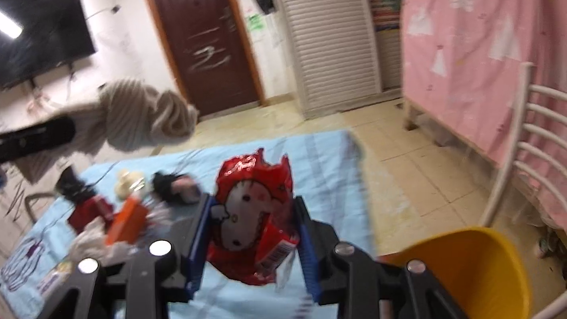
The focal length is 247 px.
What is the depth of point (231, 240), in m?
0.102
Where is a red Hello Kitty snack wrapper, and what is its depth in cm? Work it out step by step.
Pixel: (251, 217)
Edges: (209, 214), (292, 219)
Apparent span = sqrt((292 - 209)**2 + (219 - 214)**2) = 83 px
Actual span ~ 3.6 cm
Distance from the camera = focal length * actual span / apparent span = 247 * 3.6 / 83 = 10.7 cm
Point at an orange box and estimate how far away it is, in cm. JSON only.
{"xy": [128, 221], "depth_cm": 22.9}
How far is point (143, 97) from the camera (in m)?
0.145
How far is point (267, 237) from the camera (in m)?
0.092
